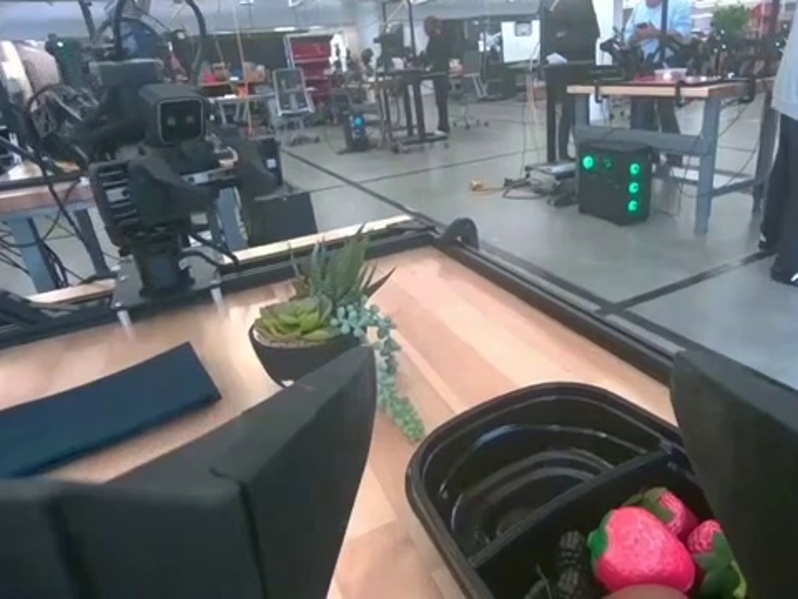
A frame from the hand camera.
tool tip to the red strawberry near (642,556), distance please
Answer in centimetres. Format: JSON
Answer: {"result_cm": 18.6}
